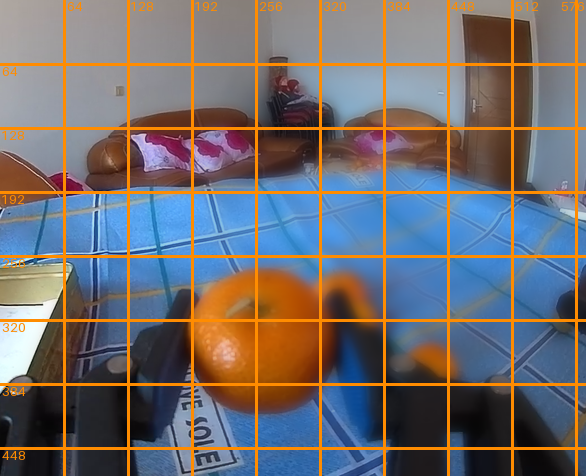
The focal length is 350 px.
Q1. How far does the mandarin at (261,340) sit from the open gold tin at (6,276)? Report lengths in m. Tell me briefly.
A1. 0.32 metres or so.

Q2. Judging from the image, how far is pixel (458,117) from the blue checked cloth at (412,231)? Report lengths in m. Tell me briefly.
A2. 4.00 metres

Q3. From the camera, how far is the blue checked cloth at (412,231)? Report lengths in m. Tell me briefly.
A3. It's about 0.44 metres away.

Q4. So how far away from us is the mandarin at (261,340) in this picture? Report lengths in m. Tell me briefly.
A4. The camera is 0.09 metres from the mandarin at (261,340).

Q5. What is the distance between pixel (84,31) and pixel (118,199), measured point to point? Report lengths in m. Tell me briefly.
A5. Around 2.66 metres.

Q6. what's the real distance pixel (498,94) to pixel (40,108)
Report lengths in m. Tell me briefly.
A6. It comes to 4.70 metres.

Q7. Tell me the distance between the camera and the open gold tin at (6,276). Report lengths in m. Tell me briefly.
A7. Looks like 0.25 metres.

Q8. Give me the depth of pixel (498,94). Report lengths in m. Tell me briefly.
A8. Approximately 3.40 metres.

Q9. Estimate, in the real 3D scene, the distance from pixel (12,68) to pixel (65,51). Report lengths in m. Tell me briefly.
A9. ~0.48 metres

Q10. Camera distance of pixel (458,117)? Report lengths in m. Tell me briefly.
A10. That's 3.67 metres.

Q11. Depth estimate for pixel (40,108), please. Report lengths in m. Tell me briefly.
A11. Roughly 1.90 metres.

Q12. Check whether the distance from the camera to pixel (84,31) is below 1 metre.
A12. no

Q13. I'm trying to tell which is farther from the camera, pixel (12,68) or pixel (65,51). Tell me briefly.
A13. Farther: pixel (65,51)

